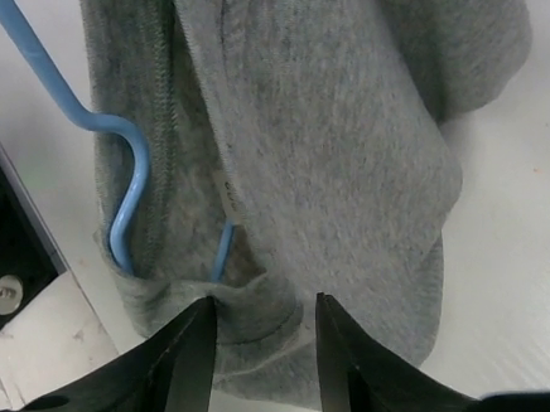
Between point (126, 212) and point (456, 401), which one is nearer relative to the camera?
point (456, 401)

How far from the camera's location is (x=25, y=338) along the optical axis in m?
0.347

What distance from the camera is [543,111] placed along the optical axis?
0.903 feet

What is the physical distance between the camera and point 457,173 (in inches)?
10.34

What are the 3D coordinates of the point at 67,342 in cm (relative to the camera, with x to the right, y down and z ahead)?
(-14.1, 9.3, 33.4)

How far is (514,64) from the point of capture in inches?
9.84

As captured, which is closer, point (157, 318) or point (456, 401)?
point (456, 401)

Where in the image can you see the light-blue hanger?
(28, 44)

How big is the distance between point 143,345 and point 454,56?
193 mm

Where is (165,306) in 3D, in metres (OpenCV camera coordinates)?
(-0.031, 0.029, 0.141)

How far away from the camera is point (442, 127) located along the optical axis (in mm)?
293

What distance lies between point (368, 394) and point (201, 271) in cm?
8.1

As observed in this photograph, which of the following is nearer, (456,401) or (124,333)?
(456,401)

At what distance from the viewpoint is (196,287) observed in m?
0.141

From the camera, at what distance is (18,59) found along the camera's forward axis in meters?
0.456

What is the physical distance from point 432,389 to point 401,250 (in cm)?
14.9

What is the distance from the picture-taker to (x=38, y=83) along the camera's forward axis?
1.426 feet

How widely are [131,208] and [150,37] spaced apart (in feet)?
0.140
